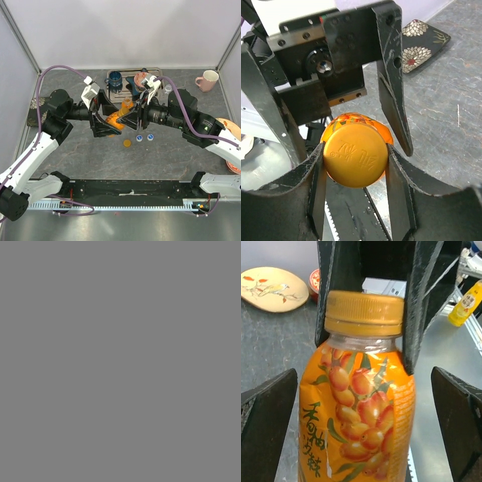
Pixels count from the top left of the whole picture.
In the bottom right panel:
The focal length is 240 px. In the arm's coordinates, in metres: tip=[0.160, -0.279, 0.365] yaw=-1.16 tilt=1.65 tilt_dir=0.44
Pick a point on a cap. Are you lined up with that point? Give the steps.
Cap: pixel (364, 315)
Going straight down, the gripper lands at: (363, 371)
Error right in the picture ≈ -0.014 m
Error up in the picture ≈ -0.010 m (measured parallel to the ground, though from here the point appears above the landing spot)
Picture right, in the arm's axes = (cos(yaw), sin(yaw)) = (cos(-1.16), sin(-1.16)) = (0.399, -0.917)
Picture up, in the arm's axes = (-sin(yaw), cos(yaw)) = (0.917, 0.399)
Move = error right × picture right + error up × picture up = -0.014 × (0.399, -0.917) + (-0.010) × (0.917, 0.399) = (-0.015, 0.009) m
Target = tip + move = (0.160, -0.279) + (-0.015, 0.009) = (0.145, -0.270) m
Distance to move = √((-0.015)² + 0.009²) = 0.017 m
Lined up (within 0.02 m)? 0.017 < 0.02, so yes
